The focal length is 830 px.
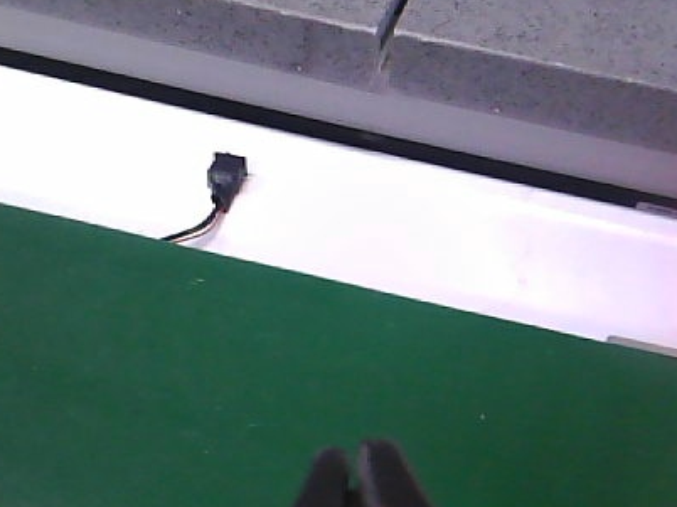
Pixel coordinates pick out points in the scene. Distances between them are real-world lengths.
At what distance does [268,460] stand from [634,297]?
0.850 feet

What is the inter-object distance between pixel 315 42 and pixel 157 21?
10.2 centimetres

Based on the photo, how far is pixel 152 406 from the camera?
33.6cm

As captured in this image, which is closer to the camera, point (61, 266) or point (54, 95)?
point (61, 266)

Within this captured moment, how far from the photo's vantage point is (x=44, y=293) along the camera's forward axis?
0.37m

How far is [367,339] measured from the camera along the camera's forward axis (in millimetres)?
363

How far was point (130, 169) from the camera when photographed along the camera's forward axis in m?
0.53

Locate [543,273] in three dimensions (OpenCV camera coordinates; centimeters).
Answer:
(12.1, 1.2, 48.8)

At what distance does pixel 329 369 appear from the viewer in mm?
352

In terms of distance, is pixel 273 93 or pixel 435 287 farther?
pixel 273 93

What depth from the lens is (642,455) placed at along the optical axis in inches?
13.07

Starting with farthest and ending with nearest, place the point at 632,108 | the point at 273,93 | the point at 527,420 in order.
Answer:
the point at 273,93 → the point at 632,108 → the point at 527,420

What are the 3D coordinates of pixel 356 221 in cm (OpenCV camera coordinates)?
(1.1, -2.0, 50.9)

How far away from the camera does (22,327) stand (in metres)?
0.36

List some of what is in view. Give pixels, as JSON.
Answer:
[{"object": "cable", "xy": [223, 176]}]

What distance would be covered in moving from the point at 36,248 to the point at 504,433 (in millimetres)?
228

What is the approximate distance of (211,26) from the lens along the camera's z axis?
0.51 metres

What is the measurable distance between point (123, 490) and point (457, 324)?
6.21 inches
